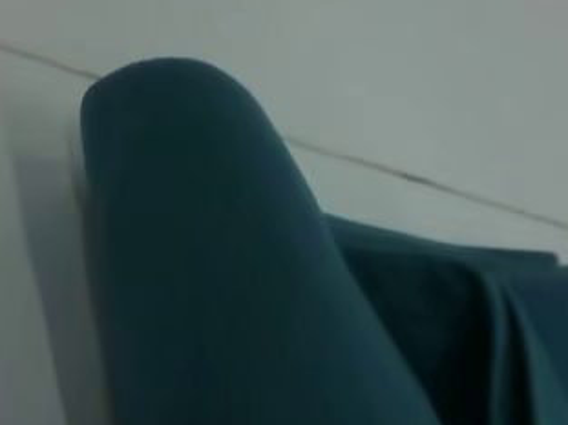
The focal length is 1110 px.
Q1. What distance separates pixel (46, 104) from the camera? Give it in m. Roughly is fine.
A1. 0.29

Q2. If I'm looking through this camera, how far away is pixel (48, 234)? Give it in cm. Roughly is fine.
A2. 26

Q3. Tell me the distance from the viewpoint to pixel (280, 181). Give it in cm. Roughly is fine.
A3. 25

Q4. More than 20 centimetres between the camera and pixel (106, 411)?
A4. yes

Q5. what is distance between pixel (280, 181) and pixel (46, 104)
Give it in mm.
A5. 82

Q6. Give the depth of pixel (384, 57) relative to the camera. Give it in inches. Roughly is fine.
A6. 18

